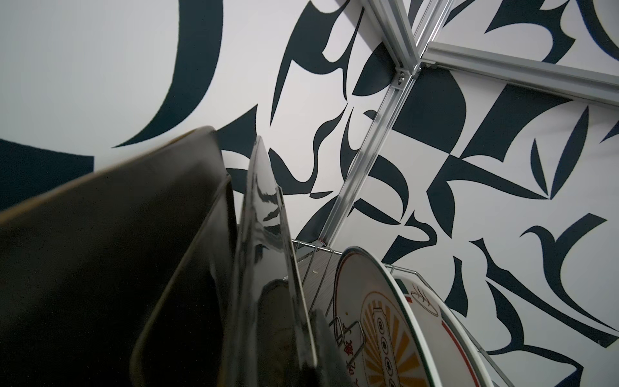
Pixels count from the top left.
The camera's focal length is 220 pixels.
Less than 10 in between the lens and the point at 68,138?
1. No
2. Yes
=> 2. Yes
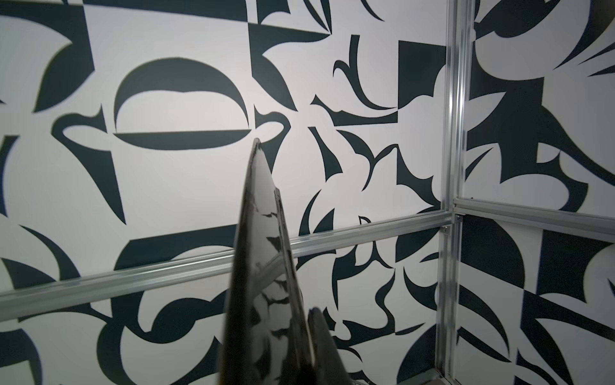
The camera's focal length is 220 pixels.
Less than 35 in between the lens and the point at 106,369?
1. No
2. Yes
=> 2. Yes
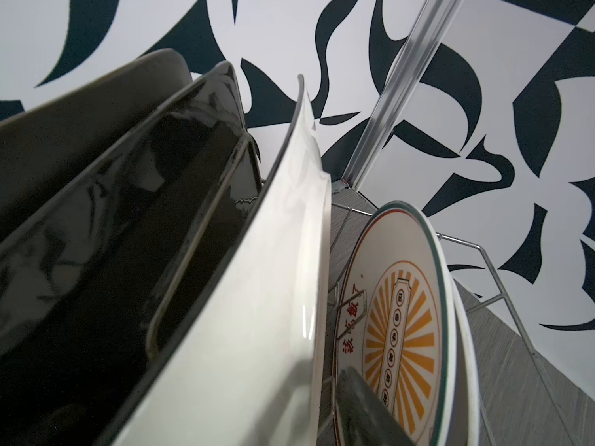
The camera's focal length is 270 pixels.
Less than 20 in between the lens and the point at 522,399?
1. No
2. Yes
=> 2. Yes
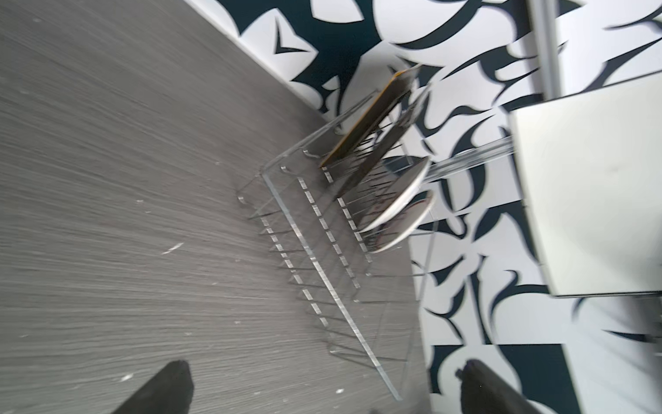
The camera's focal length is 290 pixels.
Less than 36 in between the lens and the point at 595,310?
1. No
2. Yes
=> 2. Yes
